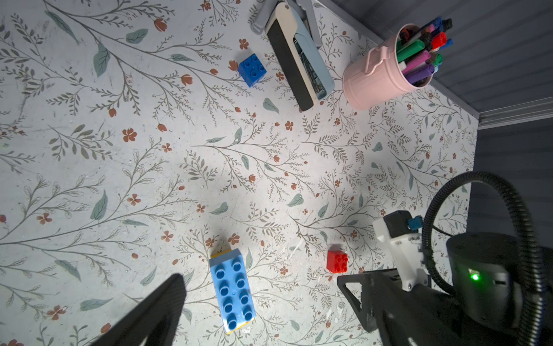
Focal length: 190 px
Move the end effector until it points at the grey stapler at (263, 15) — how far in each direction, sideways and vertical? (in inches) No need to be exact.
It needs 1 inch left and 6 inches up.

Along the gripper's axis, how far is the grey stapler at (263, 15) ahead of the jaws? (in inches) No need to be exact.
About 13 inches along the axis.

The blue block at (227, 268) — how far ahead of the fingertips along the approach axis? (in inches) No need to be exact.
Roughly 3 inches ahead of the tips.

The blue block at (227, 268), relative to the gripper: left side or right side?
Pretty sure it's left.

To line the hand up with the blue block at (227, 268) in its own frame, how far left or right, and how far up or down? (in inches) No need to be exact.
The gripper should go 2 inches left and 3 inches down.

